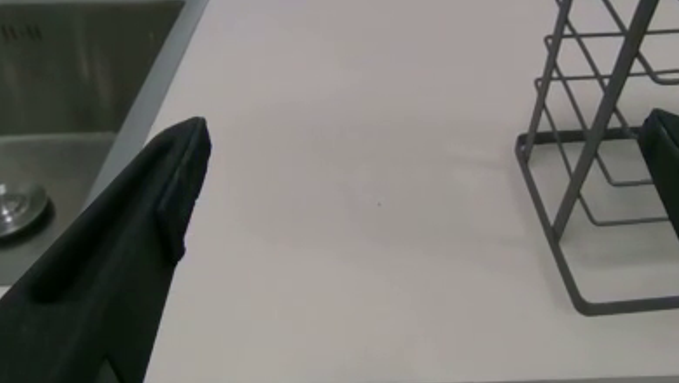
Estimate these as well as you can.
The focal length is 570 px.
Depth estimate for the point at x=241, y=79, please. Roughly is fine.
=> Around 44 centimeters
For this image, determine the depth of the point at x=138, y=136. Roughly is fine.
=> Around 40 centimeters
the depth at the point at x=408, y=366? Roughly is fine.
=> Around 30 centimeters
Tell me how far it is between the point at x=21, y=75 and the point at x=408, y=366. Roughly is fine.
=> Around 55 centimeters
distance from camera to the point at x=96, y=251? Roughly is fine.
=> Around 9 centimeters
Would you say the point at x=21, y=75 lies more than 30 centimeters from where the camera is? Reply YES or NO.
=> YES
